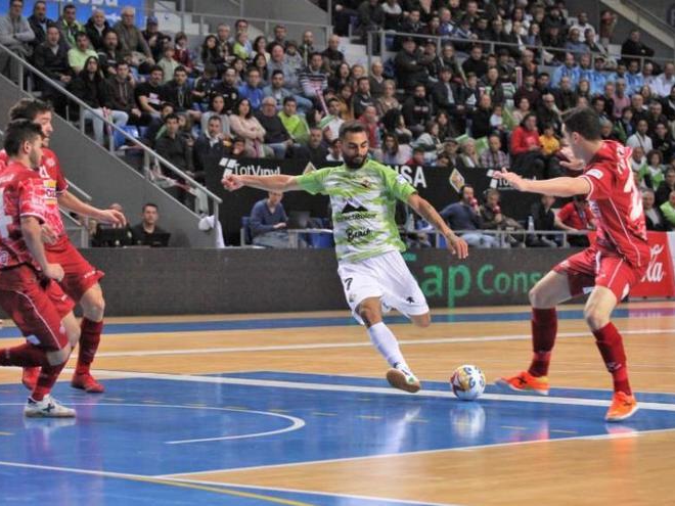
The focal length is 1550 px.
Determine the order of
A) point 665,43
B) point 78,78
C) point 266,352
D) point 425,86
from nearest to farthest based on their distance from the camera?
point 266,352 < point 78,78 < point 425,86 < point 665,43

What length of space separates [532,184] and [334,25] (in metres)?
25.9

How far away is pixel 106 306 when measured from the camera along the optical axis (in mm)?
24765

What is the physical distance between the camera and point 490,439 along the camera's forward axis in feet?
31.8

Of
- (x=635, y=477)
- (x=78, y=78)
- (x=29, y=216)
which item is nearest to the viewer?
(x=635, y=477)

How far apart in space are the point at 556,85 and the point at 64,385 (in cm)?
2456

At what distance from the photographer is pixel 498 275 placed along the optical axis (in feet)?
98.2

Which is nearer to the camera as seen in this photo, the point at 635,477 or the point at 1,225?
the point at 635,477

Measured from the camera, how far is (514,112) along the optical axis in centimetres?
3379

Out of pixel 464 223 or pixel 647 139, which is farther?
pixel 647 139

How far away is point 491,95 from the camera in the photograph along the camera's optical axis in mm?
33888

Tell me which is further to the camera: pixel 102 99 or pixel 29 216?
pixel 102 99

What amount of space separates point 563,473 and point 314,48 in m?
26.3

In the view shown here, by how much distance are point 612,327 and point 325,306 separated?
16.9 meters

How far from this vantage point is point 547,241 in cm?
3098

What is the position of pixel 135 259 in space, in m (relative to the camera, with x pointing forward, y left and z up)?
(25.09, 3.27, -0.10)

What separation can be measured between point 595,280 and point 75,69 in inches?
677

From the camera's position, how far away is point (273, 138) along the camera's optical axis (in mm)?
28350

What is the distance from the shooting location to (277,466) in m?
8.40

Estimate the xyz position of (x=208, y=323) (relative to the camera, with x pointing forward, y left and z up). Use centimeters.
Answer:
(2336, 195, -106)

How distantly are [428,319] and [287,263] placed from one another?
45.2ft

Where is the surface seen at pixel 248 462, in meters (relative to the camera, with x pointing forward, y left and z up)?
(8.57, 0.50, -1.16)

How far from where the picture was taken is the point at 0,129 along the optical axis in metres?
27.3
